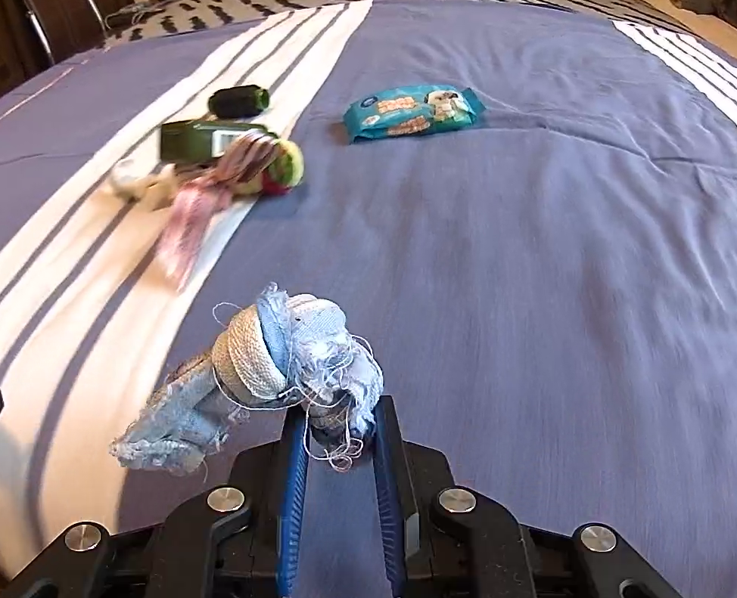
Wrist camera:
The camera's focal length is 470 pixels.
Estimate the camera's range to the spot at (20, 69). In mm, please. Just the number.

1185

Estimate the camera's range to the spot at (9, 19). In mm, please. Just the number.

1048

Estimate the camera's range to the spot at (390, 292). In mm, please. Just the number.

201

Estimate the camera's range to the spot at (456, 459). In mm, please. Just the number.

148

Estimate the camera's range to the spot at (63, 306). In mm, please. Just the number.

215

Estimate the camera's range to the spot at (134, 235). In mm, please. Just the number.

258

